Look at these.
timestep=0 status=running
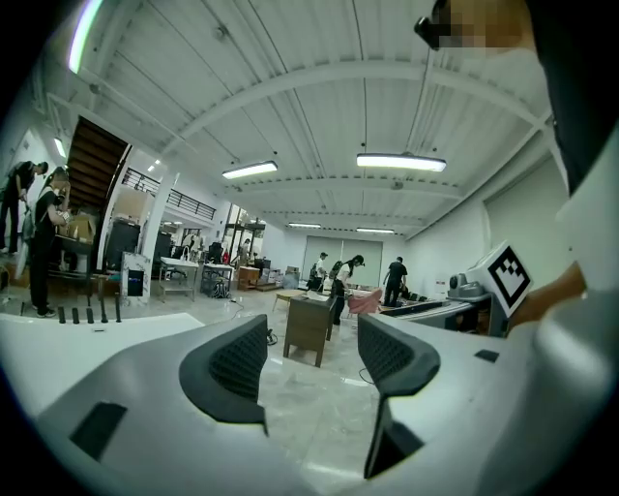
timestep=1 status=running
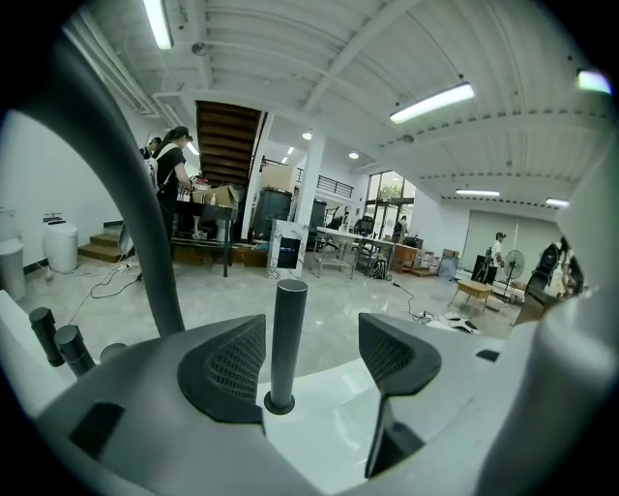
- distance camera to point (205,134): 2.21 m.
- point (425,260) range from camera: 4.40 m.
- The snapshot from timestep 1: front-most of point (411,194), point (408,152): Point (408,152).
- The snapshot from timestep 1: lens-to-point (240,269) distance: 2.02 m.
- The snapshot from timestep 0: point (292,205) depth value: 4.44 m.
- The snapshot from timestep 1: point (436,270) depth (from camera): 4.15 m.
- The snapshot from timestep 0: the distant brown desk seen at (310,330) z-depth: 1.52 m.
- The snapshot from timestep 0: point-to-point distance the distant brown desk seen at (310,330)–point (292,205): 3.73 m.
